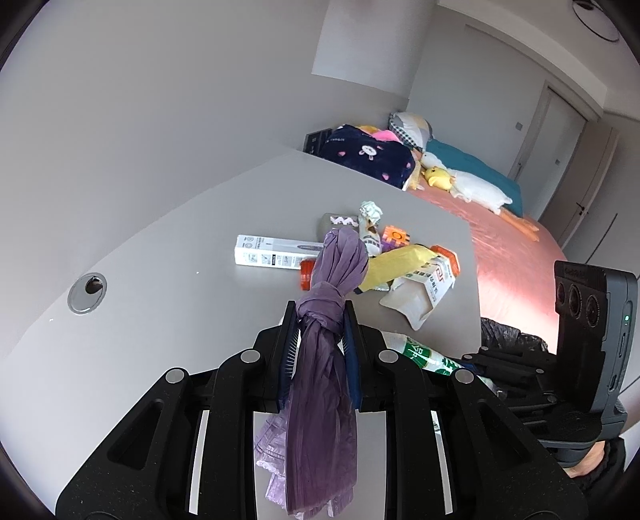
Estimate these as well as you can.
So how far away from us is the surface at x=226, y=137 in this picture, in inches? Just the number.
14.8

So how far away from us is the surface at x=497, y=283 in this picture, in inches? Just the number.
35.1

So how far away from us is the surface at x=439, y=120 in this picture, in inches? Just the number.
95.4

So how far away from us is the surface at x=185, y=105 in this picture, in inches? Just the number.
10.2

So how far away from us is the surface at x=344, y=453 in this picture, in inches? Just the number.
2.8

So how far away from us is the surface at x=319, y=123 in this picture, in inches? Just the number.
26.7

